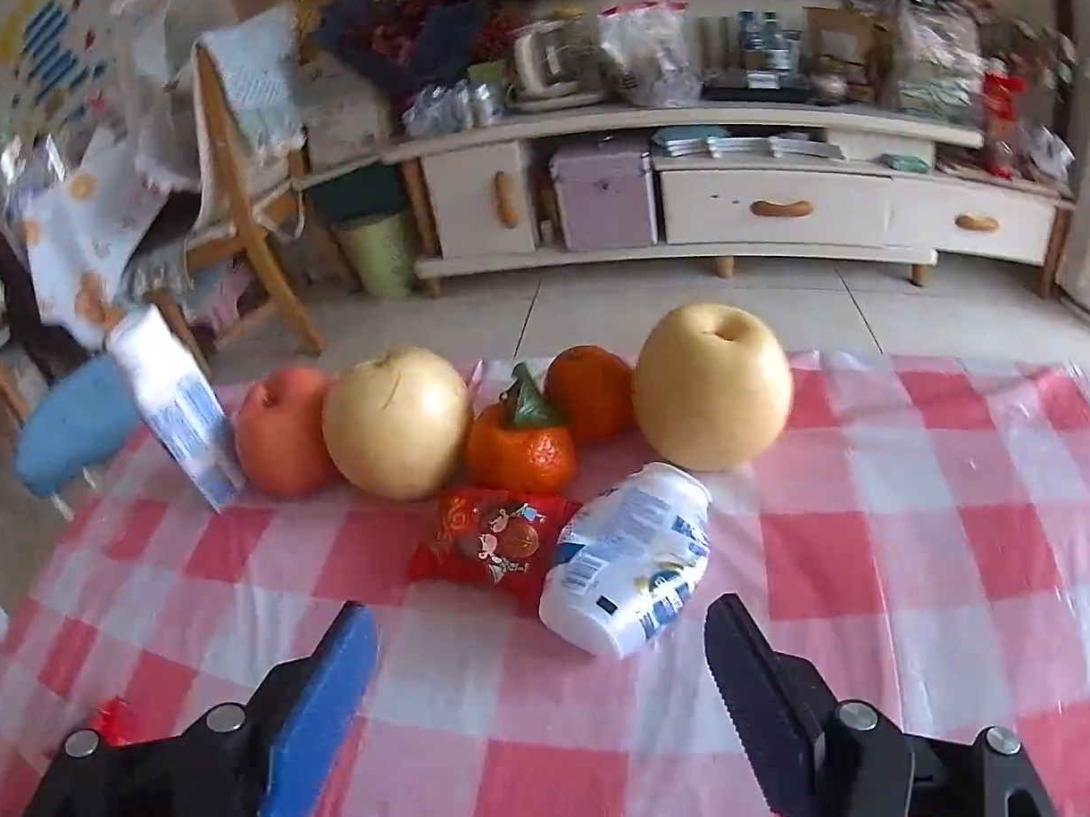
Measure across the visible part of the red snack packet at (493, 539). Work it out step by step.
Real size ≈ 4.5 cm
Edge pixels: (483, 585), (504, 491)
Size in pixels = sqrt((504 - 483)^2 + (585 - 491)^2) = 96 px
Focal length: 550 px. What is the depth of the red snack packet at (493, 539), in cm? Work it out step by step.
Depth = focal length * real size / size in pixels = 550 * 4.5 / 96 = 25.8 cm
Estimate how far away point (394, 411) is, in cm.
25.0
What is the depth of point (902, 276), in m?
1.143
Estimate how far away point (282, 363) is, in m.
1.389
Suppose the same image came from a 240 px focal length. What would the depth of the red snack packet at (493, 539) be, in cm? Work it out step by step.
Depth = focal length * real size / size in pixels = 240 * 4.5 / 96 = 11.2 cm
